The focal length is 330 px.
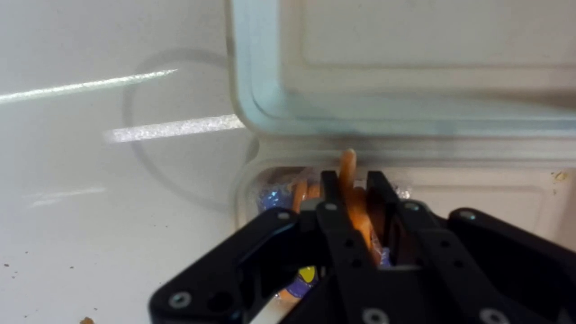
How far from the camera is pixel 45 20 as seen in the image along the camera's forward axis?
0.614 feet

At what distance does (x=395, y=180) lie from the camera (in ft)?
0.706

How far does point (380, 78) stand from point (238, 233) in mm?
125

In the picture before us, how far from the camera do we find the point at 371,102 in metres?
0.184

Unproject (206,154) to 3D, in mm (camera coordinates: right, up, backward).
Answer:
(-54, 6, -214)

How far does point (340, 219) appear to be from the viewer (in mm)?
120

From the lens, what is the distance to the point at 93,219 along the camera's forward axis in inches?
9.23

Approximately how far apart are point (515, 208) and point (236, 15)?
0.214m

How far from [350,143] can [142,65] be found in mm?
130

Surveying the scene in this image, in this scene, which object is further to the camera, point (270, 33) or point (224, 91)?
point (224, 91)

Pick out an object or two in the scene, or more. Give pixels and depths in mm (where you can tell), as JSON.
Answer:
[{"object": "clear plastic packet", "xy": [276, 199]}, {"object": "clamshell box", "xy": [478, 204]}, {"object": "orange stick", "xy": [348, 164], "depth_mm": 163}]

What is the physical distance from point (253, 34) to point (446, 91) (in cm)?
11.3

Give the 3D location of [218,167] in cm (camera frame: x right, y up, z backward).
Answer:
(-4.7, -0.2, -21.7)

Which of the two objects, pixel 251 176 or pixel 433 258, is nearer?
pixel 433 258

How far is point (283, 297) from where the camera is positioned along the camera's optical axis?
226mm

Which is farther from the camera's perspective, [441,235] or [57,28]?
[57,28]

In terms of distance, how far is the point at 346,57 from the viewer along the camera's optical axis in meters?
0.184

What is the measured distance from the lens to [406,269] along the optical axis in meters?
0.098
